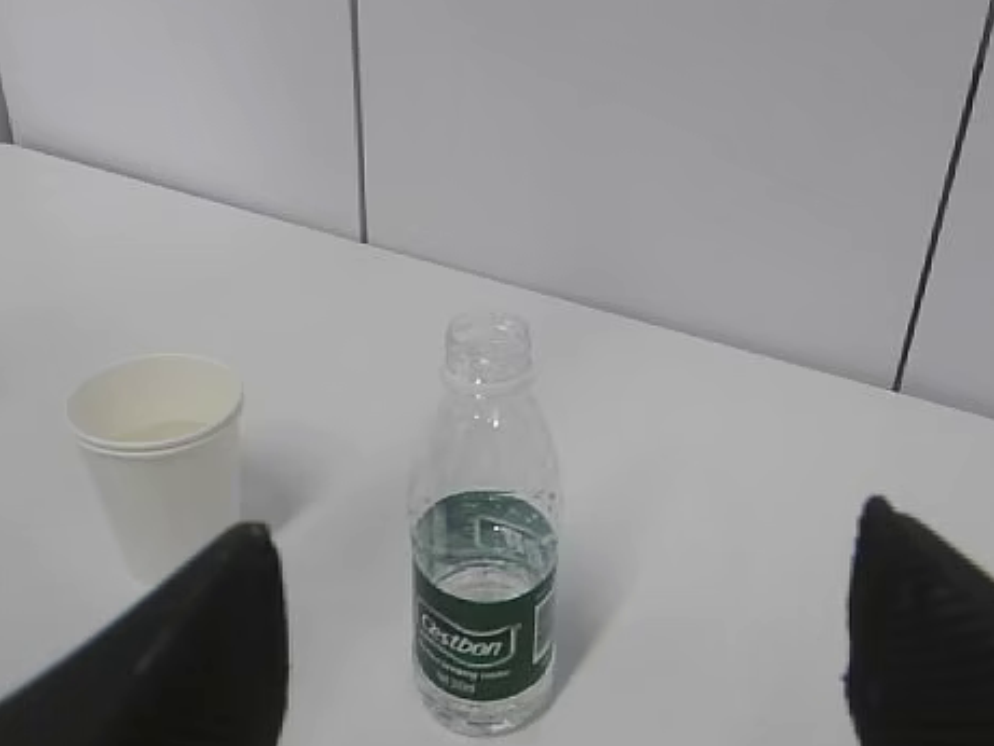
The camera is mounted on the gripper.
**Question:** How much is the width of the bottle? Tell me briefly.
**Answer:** I'd estimate 2 in.

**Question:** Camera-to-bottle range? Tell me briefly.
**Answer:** It's roughly 15 in from the lens.

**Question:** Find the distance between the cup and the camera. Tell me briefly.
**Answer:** Depth: 18 in.

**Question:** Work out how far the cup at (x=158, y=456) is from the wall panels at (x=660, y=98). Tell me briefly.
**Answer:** It comes to 15 in.

